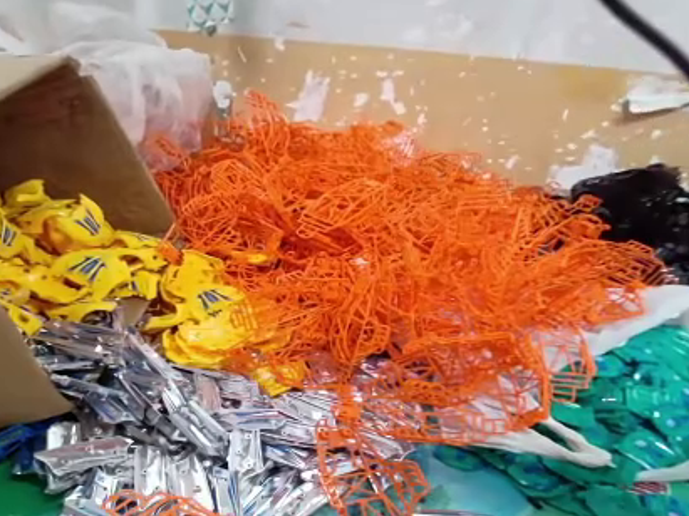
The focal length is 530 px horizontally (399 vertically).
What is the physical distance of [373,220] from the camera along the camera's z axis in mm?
631

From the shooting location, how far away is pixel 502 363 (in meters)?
0.45

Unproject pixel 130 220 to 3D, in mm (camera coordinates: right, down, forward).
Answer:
(-240, -53, 597)

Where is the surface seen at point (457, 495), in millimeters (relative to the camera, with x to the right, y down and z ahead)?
(86, 238, 372)

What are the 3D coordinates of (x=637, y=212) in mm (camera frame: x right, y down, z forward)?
(371, -68, 751)

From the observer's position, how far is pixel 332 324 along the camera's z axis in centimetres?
51.0

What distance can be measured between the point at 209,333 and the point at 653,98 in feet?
2.38

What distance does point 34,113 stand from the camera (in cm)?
52.6

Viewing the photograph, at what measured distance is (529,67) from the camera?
0.85 meters

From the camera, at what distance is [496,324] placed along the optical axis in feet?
1.54

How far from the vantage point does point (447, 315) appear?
509 mm

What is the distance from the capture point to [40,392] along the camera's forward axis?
1.116ft

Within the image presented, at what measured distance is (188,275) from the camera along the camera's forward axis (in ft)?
1.83
